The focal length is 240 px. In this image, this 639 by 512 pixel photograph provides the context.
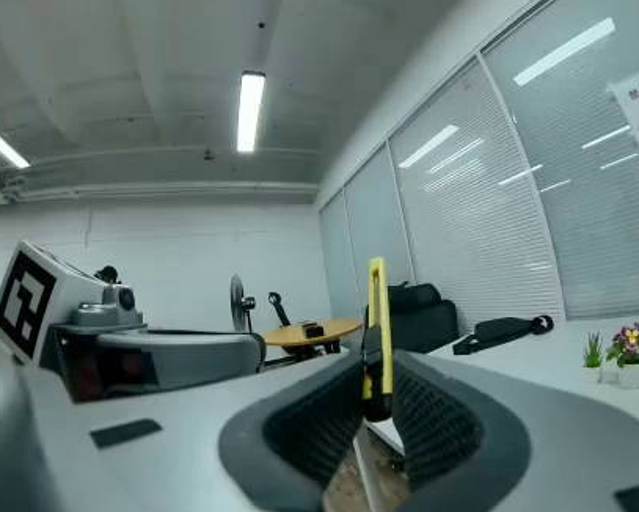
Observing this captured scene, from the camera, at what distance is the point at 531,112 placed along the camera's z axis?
74.2 centimetres

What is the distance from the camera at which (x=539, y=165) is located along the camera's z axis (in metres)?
0.769

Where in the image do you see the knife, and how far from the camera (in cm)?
(374, 327), 11.9 cm

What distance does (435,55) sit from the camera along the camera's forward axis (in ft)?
4.090

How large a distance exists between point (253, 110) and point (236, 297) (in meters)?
2.181

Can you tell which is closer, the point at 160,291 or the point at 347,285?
the point at 347,285

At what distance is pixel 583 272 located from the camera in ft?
2.060

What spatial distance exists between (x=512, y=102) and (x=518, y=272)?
36.53 inches

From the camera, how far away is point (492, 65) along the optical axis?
875mm

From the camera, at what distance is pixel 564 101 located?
0.570 meters

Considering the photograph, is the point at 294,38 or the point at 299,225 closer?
the point at 294,38

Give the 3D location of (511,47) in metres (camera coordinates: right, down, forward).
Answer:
(0.971, -1.151, 0.732)

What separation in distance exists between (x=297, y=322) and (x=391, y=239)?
7.521 feet

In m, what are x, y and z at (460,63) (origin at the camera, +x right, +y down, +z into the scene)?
(0.830, -1.236, 1.046)

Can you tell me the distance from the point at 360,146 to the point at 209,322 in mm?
3209

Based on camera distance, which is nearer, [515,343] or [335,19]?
[515,343]

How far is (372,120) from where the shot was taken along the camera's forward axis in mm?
2145

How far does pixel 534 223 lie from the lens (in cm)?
83.5
